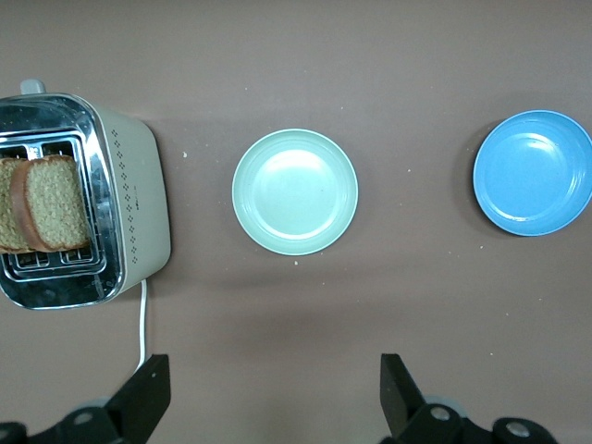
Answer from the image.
1. The mint-green plate at pixel 294,184 is the destination. Which way should the bread slice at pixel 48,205 be pushed: left or right? Answer in JSON.
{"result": "right"}
2. Where is the toaster relative to the mint-green plate at pixel 294,184 in the image, left or right? Answer in JSON.
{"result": "left"}
3. Is 20cm forward too short, in the sense that the gripper's fingertips would stop short of the toaster? Answer in JSON.
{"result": true}
4. If the robot picked up the mint-green plate at pixel 294,184 and set it down at the bread slice, would the object move farther from the camera or closer to the camera? Answer in JSON.
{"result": "closer"}
5. Quick one: down or up in the image to get the gripper lined up with the toaster? Answer in JSON.
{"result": "up"}
